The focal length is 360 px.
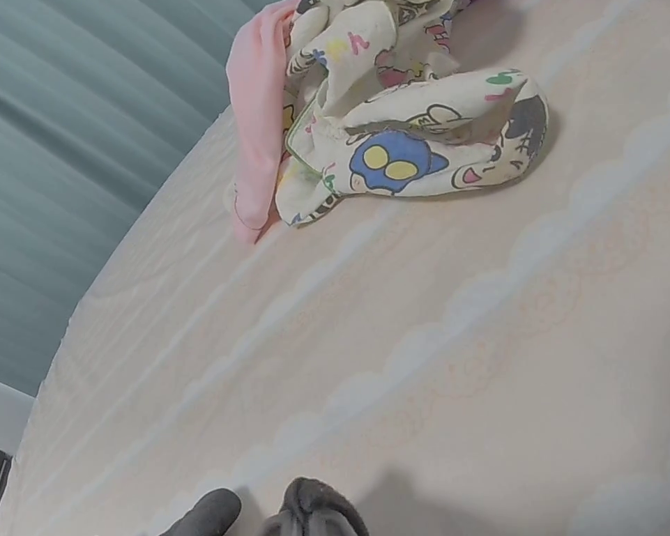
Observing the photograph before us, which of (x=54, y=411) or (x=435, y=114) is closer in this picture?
(x=435, y=114)

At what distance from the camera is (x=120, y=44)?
111.1 centimetres

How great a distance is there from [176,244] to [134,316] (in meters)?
0.110

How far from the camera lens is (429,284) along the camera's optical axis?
138 mm

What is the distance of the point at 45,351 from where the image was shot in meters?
1.706

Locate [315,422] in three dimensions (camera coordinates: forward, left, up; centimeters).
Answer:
(13.3, 0.7, -6.0)

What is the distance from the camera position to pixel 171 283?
375mm

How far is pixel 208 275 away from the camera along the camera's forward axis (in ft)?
1.000

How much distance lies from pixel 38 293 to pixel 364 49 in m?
2.068

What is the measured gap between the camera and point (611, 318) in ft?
0.285

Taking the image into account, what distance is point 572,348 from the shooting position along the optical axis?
0.090m

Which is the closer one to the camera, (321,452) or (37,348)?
(321,452)

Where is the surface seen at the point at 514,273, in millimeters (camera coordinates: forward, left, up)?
(116, -60, -1)

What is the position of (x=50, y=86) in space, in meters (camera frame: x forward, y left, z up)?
(1.092, 1.061, 0.751)

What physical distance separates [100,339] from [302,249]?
0.496m

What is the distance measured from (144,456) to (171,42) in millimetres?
1447

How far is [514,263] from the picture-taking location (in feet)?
0.388

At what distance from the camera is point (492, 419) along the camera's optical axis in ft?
0.305

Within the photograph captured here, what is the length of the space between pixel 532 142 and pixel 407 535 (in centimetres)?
13.9

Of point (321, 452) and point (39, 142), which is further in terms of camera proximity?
point (39, 142)

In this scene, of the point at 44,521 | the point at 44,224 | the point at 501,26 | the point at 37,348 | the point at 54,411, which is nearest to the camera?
the point at 501,26

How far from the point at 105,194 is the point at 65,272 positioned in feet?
1.634

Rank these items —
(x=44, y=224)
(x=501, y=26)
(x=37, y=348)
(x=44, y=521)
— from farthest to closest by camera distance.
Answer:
1. (x=37, y=348)
2. (x=44, y=224)
3. (x=44, y=521)
4. (x=501, y=26)
